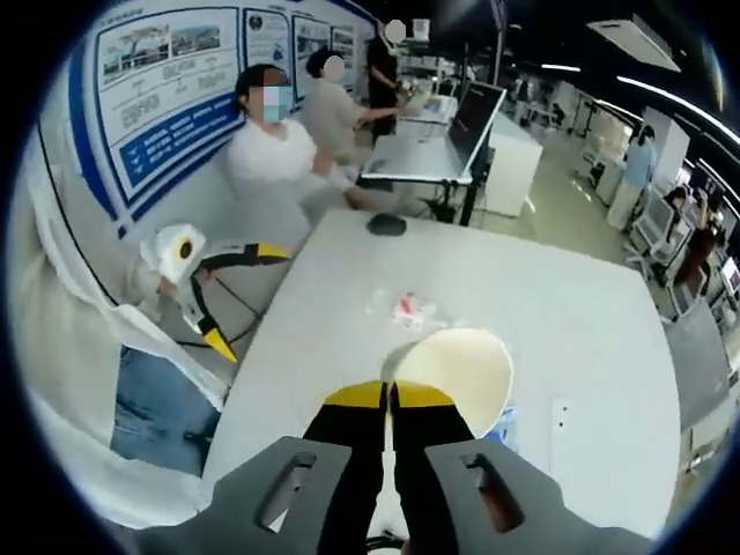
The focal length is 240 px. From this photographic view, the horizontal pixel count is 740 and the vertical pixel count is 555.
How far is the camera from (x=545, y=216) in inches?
85.59

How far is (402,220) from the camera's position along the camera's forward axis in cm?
62.4

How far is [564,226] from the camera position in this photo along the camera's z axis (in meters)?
2.091

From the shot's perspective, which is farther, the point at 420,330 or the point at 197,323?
the point at 420,330

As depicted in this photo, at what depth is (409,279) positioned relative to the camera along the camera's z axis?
520mm

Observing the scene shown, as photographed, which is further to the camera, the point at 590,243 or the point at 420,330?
the point at 590,243

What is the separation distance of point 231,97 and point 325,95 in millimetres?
878

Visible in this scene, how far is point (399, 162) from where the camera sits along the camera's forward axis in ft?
1.975

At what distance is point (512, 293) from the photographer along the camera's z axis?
49.8 centimetres

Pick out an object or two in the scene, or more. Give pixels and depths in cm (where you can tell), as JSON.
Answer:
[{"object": "white worktop", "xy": [578, 324], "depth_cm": 43.5}, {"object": "cream paper cup", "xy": [457, 368]}]

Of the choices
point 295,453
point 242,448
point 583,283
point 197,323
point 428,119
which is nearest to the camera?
point 295,453

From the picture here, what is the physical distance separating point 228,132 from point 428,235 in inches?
72.92

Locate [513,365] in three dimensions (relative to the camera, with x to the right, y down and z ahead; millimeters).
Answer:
(240, 177, 380)

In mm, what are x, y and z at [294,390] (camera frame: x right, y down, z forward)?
(-147, 197, 348)

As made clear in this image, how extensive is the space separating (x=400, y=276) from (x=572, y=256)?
56.1 cm

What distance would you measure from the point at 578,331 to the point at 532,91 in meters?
5.175

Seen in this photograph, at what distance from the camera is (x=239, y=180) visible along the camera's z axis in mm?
713

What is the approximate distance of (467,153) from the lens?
517 mm
